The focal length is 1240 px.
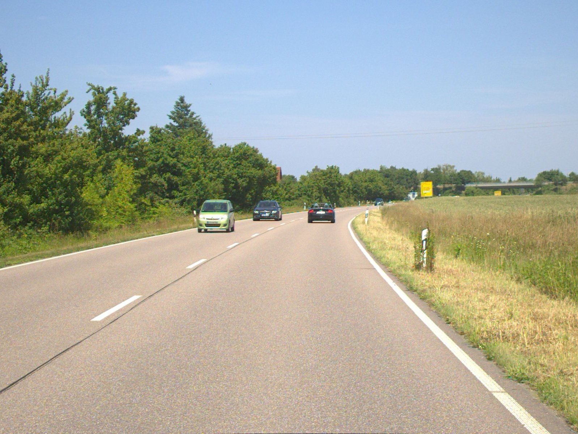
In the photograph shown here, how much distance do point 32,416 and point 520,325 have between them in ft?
24.5

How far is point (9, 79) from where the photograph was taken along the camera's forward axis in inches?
1740

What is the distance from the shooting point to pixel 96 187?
6292 cm

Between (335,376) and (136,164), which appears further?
(136,164)

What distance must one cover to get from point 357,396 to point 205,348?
10.9 ft

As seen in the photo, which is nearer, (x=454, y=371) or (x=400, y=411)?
(x=400, y=411)

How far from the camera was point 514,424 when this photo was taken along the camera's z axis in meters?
8.52

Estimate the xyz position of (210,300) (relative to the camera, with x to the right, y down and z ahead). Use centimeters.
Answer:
(-119, 126, 1881)

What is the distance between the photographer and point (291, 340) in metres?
13.5

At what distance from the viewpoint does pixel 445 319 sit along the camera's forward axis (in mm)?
15872

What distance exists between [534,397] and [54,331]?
6540mm

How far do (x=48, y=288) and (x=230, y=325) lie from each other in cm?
681

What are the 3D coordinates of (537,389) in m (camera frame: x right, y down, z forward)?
(2.01, 1.38, 9.96)

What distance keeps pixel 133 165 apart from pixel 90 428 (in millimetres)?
62993

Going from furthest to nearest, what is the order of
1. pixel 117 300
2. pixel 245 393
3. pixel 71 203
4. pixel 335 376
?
pixel 71 203, pixel 117 300, pixel 335 376, pixel 245 393

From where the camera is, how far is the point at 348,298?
19.1m

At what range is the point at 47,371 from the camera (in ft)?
35.8

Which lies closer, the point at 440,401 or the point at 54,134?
the point at 440,401

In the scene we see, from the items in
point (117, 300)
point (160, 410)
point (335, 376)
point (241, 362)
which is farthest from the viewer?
point (117, 300)

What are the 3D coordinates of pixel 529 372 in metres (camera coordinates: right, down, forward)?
(2.03, 1.31, 10.45)

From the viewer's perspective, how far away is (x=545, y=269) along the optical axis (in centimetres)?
2138

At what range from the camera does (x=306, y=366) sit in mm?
11322

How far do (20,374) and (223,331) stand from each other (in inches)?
154
